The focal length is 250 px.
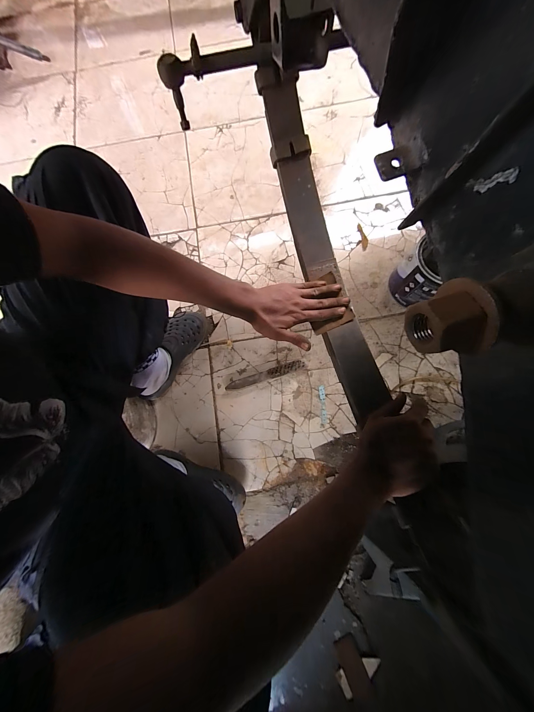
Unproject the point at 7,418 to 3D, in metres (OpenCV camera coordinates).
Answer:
(-0.231, 0.056, 0.220)

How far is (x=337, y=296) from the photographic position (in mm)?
459

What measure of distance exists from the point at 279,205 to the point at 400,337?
21.80 inches

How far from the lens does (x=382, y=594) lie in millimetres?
537

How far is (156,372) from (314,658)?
727 mm

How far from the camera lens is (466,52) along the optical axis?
0.128 metres

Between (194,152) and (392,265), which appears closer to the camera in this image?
(392,265)

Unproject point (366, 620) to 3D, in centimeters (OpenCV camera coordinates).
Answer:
(22.0, 58.4, 54.5)

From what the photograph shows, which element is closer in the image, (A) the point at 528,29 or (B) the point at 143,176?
(A) the point at 528,29

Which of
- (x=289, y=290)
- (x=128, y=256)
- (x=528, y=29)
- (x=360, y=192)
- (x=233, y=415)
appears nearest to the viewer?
(x=528, y=29)

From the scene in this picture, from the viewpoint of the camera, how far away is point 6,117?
85.2cm

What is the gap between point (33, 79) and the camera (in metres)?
0.870

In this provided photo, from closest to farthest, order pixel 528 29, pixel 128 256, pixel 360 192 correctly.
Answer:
1. pixel 528 29
2. pixel 128 256
3. pixel 360 192

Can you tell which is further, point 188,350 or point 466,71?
point 188,350

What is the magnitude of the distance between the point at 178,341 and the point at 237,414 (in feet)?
0.806

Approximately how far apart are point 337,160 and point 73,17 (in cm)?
120.8

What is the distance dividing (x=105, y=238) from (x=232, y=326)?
436mm

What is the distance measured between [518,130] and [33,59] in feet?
4.868

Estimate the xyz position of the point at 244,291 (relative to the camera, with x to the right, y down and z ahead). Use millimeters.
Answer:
(-38, -107, 408)

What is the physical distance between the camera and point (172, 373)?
652 millimetres

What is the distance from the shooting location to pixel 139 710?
0.163 meters

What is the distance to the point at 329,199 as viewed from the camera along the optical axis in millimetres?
791

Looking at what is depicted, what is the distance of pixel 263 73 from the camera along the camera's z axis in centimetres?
42.2
